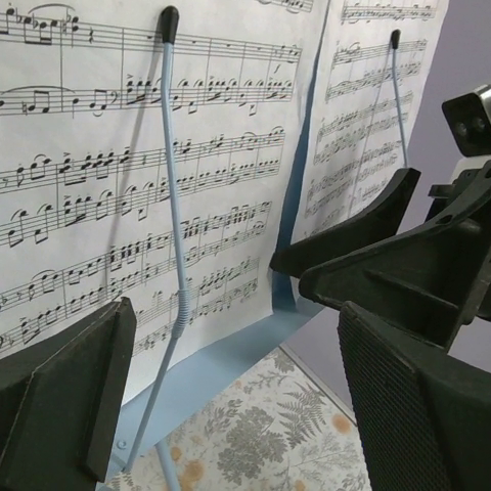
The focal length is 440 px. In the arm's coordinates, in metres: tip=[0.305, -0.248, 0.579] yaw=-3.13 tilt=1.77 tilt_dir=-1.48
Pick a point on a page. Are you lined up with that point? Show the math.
Page: pixel (3, 89)
Where the gripper would land, going straight down: (147, 447)
Gap right in the image ≈ -0.087 m
Gap up in the image ≈ 0.022 m
Image right, in the arm's axes = (cos(yaw), sin(yaw)) = (cos(-3.13), sin(-3.13)) = (-1.000, -0.012)
Image up, in the arm's axes = (-sin(yaw), cos(yaw)) = (0.012, -1.000)
Move = gap right * image right + gap up * image up = -0.087 * (-1.000, -0.012) + 0.022 * (0.012, -1.000) = (0.087, -0.021) m
Goal = tip + move = (0.305, -0.248) + (0.087, -0.021) = (0.392, -0.269) m
Length of the move = sqrt(0.087^2 + (-0.021)^2) = 0.089 m
Lined up (within 0.02 m)? 0.089 >= 0.02, so no
